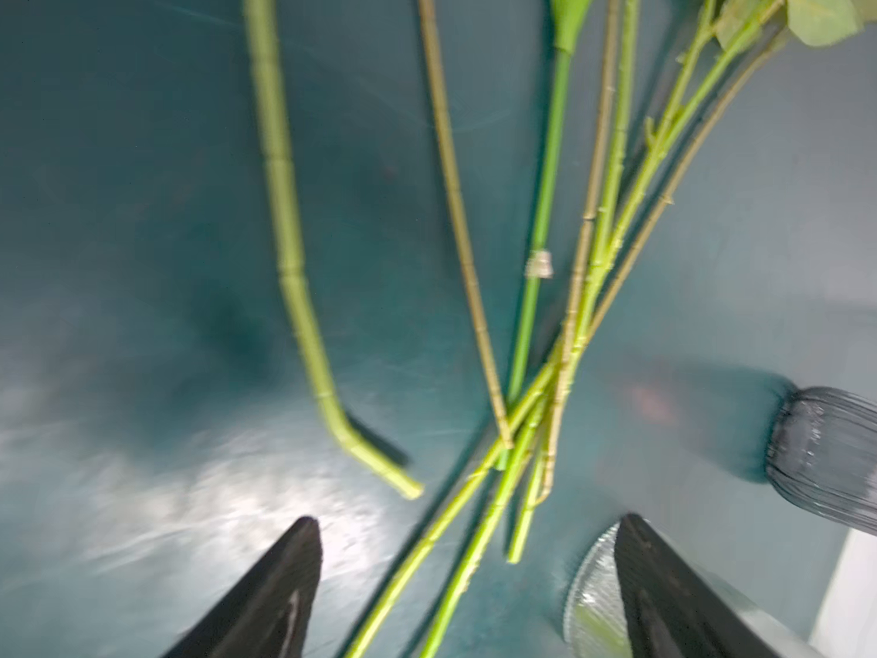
(1) displacement to the stem @ column 251, row 1, fingertip origin, gripper axes
Measure in inches.
Solution: Left by 2.2in, up by 4.4in, forward by 2.5in
